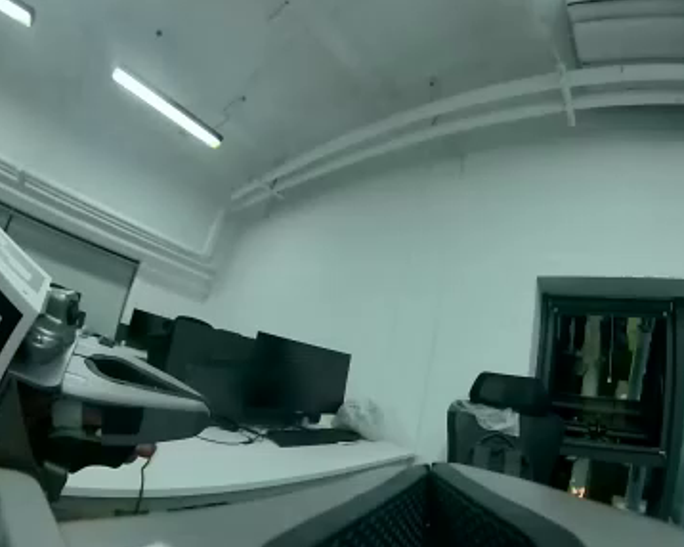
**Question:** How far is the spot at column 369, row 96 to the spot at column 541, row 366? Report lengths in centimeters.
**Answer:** about 272.4 centimeters

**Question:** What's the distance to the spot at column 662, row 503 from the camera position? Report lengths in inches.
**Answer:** about 23.0 inches

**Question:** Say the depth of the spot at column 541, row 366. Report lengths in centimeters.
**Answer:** about 138.7 centimeters

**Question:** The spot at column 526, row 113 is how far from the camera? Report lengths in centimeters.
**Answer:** about 163.2 centimeters

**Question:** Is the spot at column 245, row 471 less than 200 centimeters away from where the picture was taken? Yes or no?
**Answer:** yes

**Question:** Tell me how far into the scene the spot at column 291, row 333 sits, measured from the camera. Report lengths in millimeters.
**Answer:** about 2884 millimeters

